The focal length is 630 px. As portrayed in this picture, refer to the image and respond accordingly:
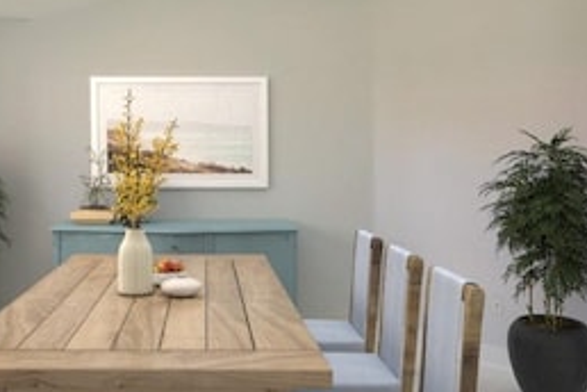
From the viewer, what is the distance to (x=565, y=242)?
368 centimetres

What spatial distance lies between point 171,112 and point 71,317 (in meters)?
2.85

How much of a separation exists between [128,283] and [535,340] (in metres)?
2.35

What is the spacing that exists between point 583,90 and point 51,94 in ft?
12.1

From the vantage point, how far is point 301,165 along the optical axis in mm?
5093

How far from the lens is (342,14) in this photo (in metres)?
5.04

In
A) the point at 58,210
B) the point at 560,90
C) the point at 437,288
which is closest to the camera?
the point at 437,288

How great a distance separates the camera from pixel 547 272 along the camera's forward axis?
3760 mm

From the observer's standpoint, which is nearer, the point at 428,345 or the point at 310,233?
the point at 428,345

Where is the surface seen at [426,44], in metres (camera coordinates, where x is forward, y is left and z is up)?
(4.71, -0.92, 1.11)

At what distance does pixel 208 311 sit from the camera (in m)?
2.41

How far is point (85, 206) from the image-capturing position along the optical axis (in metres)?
4.77

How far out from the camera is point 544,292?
3.85m

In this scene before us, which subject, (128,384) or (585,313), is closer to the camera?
(128,384)

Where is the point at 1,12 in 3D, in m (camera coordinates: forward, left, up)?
(4.44, 2.23, 1.39)

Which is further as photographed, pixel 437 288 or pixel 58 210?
pixel 58 210

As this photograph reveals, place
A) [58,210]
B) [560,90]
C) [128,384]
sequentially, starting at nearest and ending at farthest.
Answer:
[128,384]
[560,90]
[58,210]

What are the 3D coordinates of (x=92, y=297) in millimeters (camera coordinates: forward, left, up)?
(2558, 845, -415)

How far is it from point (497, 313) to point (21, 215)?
3540 mm

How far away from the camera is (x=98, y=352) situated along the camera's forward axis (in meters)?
1.90

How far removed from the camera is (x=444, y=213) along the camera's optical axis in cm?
469

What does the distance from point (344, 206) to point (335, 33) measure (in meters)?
1.37

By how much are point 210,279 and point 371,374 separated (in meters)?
0.82
